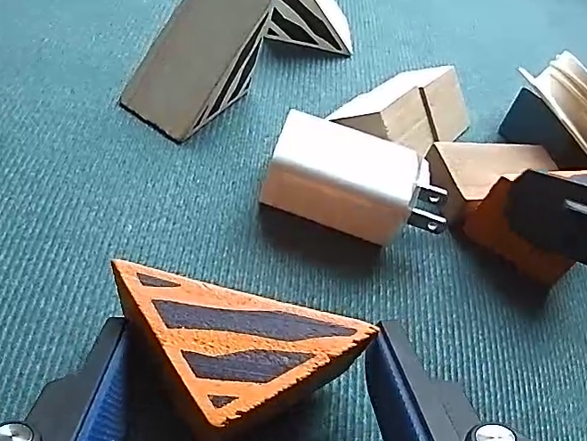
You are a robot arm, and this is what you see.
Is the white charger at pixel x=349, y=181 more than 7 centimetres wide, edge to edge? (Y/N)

N

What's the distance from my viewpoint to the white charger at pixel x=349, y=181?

6.1 inches

